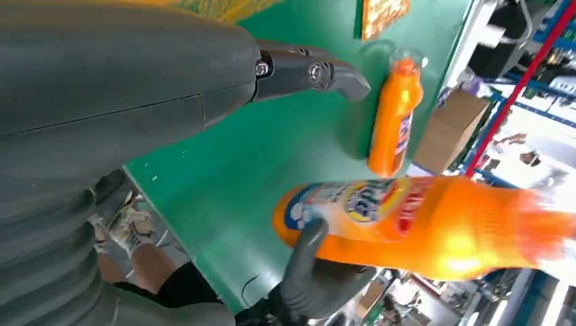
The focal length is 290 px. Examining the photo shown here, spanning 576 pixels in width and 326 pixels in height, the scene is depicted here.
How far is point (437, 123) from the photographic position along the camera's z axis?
2.641 ft

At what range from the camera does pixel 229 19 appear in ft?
0.780

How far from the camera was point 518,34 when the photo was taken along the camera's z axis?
663 millimetres

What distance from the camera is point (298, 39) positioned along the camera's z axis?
30.6cm
